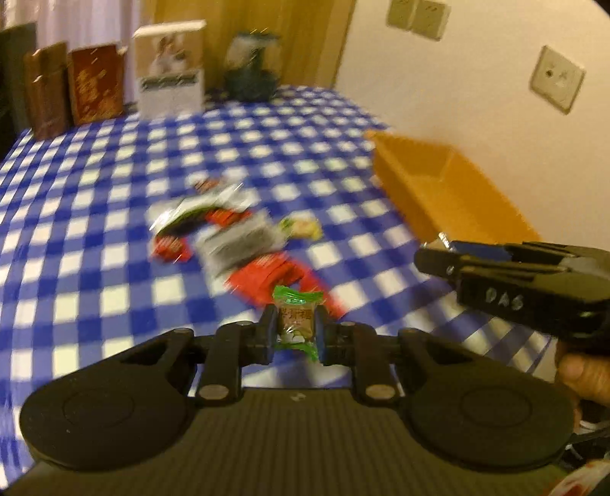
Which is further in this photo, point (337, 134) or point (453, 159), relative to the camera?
point (337, 134)

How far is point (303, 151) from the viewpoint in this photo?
459 mm

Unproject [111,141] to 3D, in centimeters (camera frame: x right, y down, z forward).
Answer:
(-32.9, -17.6, 40.4)

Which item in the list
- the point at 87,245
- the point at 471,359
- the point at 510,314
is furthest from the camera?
the point at 87,245

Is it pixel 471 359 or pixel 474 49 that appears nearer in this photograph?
pixel 471 359

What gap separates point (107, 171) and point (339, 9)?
0.689m

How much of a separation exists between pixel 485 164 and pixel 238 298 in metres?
0.479

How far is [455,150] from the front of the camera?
17.79 inches

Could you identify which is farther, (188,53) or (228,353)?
(188,53)

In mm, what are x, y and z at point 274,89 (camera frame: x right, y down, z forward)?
(-51, -345, 584)

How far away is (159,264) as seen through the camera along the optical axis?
262 millimetres

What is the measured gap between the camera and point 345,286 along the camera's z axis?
0.281m

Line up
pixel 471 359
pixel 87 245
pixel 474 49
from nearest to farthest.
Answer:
pixel 471 359 < pixel 87 245 < pixel 474 49

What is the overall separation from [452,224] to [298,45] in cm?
58.6

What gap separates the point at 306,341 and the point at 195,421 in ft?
0.299

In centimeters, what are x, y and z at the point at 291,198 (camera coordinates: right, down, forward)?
(-0.6, -5.4, 36.4)

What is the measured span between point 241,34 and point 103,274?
0.522 meters

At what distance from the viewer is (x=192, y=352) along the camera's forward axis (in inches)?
3.42

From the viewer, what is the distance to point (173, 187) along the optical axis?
0.348 meters

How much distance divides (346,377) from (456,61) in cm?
56.9

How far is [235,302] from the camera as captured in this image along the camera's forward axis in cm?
25.0

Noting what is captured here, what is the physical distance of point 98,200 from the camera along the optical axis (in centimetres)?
30.4

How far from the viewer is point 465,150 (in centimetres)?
45.9
